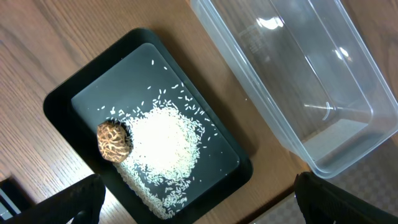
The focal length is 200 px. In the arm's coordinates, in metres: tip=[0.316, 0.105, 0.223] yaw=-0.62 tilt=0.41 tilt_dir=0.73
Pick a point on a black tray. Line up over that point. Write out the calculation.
Black tray: pixel (62, 106)
Going straight down, the gripper lands at: (186, 125)
Gap right in the picture ≈ -0.190 m
Gap up in the picture ≈ 0.029 m
Picture right, in the arm's axes = (cos(yaw), sin(yaw)) = (cos(-0.62), sin(-0.62)) = (0.814, -0.581)
Picture up, in the arm's axes = (-sin(yaw), cos(yaw)) = (0.581, 0.814)
Move = gap right * picture right + gap up * picture up = -0.190 * (0.814, -0.581) + 0.029 * (0.581, 0.814) = (-0.138, 0.134) m
Target = tip + move = (0.316, 0.105) + (-0.138, 0.134) = (0.178, 0.239) m
Distance to move = sqrt((-0.138)^2 + 0.134^2) = 0.192 m
Lined up already (within 0.02 m)? 0.192 >= 0.02, so no
